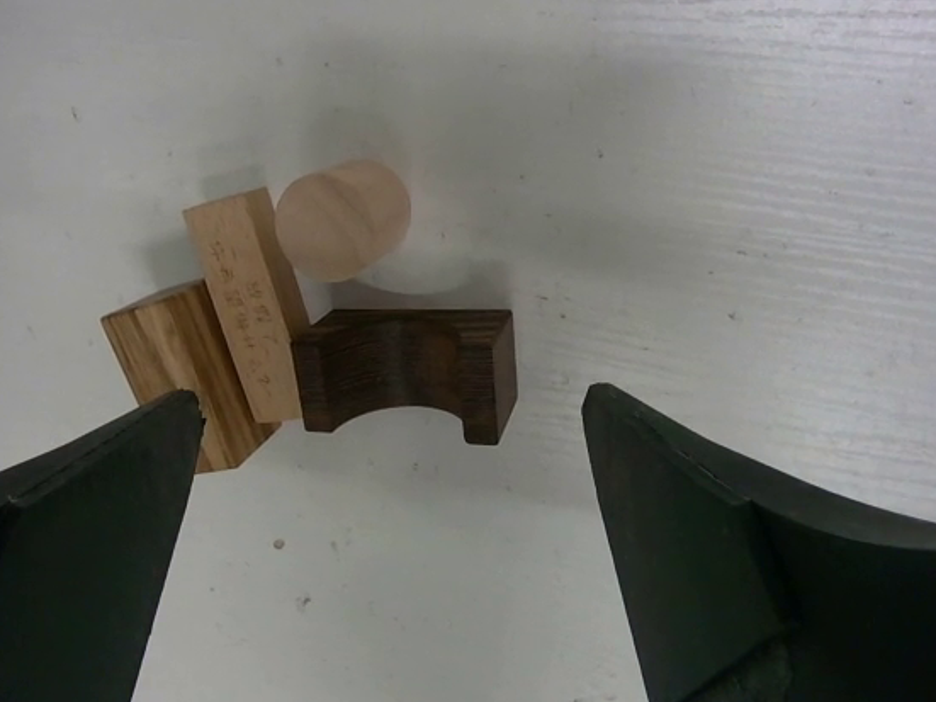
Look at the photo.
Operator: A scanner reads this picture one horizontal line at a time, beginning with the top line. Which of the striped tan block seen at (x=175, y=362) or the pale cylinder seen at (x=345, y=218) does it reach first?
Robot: The pale cylinder
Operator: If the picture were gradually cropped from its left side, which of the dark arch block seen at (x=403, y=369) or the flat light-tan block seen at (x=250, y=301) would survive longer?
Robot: The dark arch block
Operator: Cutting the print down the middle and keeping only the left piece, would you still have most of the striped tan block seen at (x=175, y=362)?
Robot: Yes
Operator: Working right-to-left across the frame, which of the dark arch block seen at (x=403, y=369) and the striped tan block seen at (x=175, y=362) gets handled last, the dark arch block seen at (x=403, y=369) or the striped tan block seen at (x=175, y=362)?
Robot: The striped tan block
